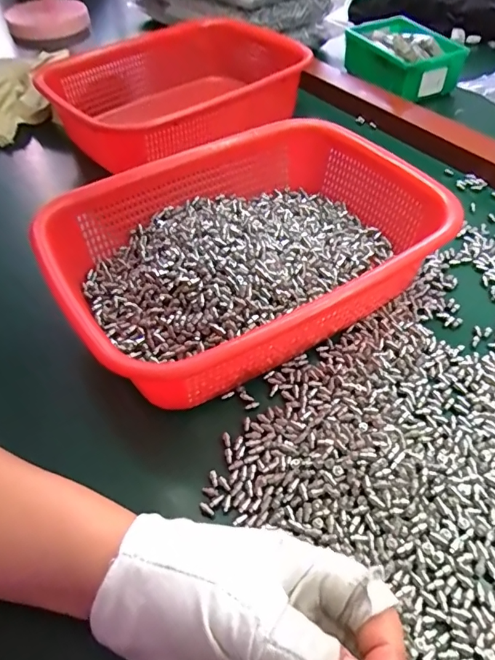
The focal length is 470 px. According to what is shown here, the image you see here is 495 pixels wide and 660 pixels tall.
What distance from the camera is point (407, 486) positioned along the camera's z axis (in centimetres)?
27.6

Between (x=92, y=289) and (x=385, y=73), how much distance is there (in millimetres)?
466

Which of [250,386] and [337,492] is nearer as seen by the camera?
[337,492]

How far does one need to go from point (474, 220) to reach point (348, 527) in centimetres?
32.9

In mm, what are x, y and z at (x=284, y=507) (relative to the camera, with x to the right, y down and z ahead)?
(22, 103, 274)

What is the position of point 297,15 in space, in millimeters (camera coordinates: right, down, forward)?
(73, -457, 687)

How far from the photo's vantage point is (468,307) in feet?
1.242

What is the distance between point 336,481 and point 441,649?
0.092 meters

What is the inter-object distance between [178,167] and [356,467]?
0.930 feet

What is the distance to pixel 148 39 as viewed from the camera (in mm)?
591

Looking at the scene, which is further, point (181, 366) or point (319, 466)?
point (319, 466)

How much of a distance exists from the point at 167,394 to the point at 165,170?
21.2cm

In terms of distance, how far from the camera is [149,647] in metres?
0.185

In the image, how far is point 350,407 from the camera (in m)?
0.314

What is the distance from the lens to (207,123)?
487mm

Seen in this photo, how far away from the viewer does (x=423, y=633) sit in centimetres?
23.3

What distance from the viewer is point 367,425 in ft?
0.995

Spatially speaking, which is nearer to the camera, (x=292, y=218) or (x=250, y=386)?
(x=250, y=386)

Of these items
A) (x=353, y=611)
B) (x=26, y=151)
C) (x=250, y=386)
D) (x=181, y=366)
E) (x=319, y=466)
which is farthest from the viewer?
(x=26, y=151)

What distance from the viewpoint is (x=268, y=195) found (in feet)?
1.518

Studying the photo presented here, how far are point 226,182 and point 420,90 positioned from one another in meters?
0.340

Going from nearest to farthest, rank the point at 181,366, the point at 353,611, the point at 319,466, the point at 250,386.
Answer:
1. the point at 353,611
2. the point at 181,366
3. the point at 319,466
4. the point at 250,386

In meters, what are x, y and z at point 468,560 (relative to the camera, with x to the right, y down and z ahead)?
(0.119, 0.124, 0.255)
